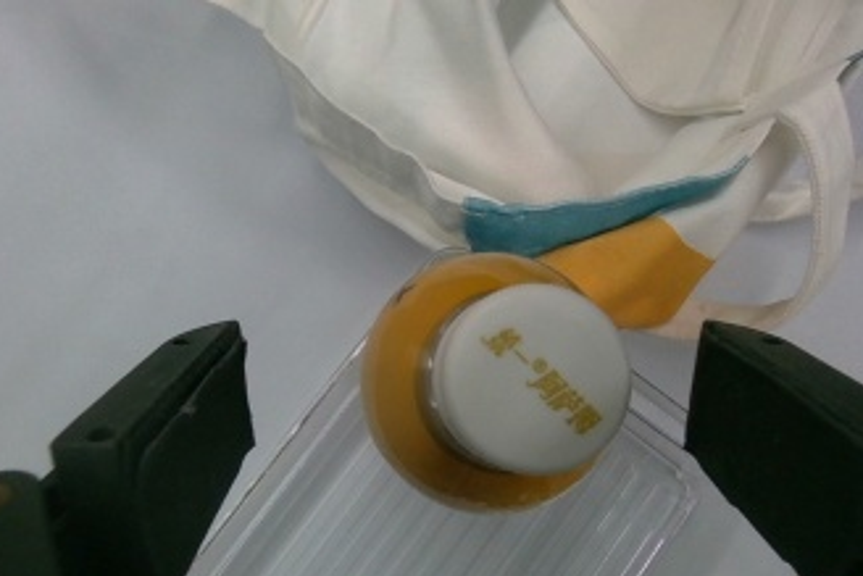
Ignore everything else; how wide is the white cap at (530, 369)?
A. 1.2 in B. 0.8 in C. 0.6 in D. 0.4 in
A. 1.2 in

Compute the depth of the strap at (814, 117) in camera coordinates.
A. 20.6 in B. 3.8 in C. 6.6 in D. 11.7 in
C. 6.6 in

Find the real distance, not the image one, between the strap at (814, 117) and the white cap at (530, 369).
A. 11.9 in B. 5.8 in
B. 5.8 in

